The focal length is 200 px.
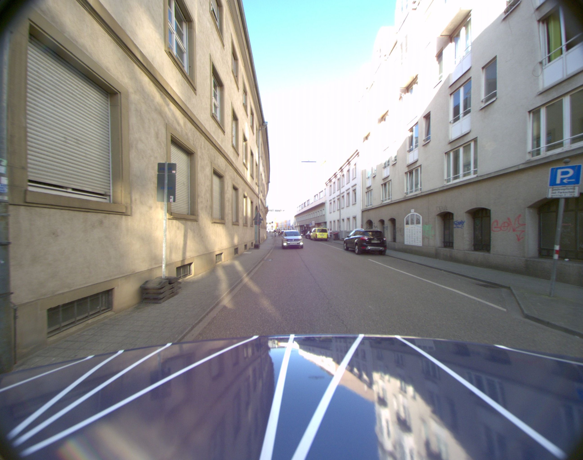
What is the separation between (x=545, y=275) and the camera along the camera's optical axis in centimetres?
580

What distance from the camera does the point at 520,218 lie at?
6.62 meters

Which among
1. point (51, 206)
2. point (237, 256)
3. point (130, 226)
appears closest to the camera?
point (51, 206)

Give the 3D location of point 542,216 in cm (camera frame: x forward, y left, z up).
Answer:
(640, -780, 49)

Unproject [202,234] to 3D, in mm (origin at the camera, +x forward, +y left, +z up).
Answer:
(7222, 3184, -76)

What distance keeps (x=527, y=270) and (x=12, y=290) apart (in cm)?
1136

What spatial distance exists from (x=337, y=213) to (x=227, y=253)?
22689 millimetres

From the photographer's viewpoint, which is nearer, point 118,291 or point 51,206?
point 51,206

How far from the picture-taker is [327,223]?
1429 inches

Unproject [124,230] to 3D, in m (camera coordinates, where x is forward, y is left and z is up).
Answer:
(3.87, 3.18, 0.03)

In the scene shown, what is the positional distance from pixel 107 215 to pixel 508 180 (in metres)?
11.2

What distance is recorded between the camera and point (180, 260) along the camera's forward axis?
5.77 metres

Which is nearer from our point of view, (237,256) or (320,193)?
(237,256)

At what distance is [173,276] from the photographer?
5448 millimetres

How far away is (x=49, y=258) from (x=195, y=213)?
13.6 ft

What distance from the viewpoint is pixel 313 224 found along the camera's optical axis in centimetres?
4418

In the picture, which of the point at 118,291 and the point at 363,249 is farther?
the point at 363,249

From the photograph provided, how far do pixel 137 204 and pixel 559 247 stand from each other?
441 inches

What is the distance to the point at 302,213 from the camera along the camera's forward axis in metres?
58.6

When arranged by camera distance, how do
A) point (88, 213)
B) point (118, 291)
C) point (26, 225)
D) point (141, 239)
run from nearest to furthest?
1. point (26, 225)
2. point (88, 213)
3. point (118, 291)
4. point (141, 239)

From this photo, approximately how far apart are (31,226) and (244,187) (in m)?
12.0

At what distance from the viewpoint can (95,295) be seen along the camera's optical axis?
3.27 meters

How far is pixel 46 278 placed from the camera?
2.64 meters
